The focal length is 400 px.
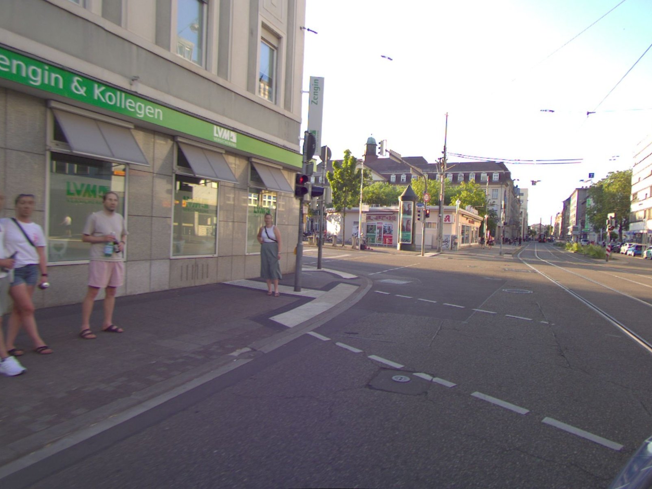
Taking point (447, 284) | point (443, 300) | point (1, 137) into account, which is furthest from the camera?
point (447, 284)

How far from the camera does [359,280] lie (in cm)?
1182

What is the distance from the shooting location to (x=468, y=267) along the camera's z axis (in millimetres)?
17379

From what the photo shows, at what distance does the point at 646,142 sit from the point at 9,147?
85.4m

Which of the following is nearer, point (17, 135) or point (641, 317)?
point (17, 135)

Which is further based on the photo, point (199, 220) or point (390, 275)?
point (390, 275)

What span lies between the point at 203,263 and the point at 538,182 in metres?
29.0

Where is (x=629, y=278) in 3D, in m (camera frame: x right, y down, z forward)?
(11.39, 1.25, 15.01)

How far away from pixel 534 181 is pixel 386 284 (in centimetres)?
2498

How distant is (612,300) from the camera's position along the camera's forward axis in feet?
31.6

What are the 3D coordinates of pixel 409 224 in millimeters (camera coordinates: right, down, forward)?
(6915, -1590, 33261)

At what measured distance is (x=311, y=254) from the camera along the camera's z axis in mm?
23635

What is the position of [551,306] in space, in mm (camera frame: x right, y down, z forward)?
(4785, 1260, 8522)

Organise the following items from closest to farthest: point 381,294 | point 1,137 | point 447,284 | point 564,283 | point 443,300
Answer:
point 1,137, point 443,300, point 381,294, point 447,284, point 564,283

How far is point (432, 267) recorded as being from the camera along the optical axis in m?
17.3

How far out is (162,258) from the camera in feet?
28.6

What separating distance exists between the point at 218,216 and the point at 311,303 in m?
3.65

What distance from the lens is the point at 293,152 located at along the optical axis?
39.8 feet

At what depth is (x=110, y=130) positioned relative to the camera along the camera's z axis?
23.8ft

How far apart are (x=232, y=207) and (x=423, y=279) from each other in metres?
6.33

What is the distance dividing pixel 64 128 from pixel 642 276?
20204 millimetres

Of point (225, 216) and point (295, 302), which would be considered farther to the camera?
point (225, 216)

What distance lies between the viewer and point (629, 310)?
833cm
